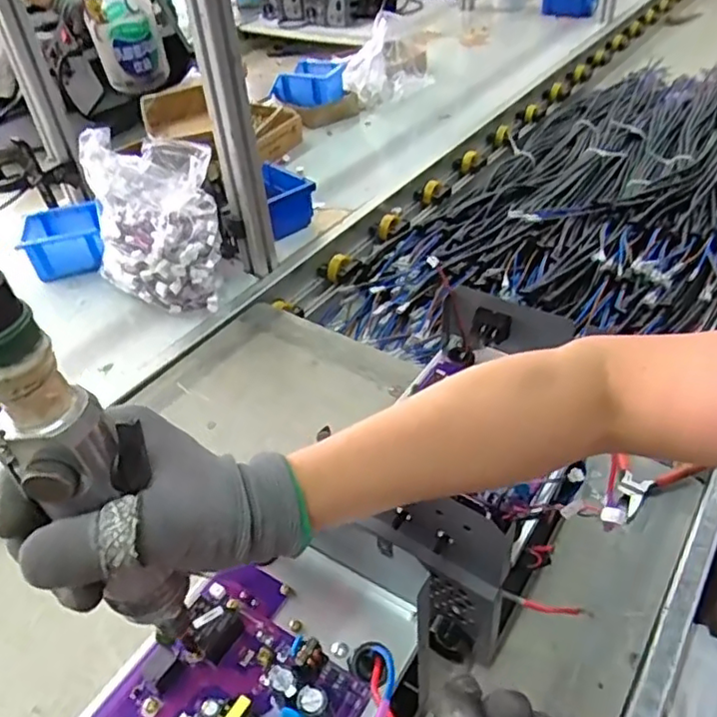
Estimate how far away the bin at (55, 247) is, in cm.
96.7
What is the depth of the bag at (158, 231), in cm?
84.4
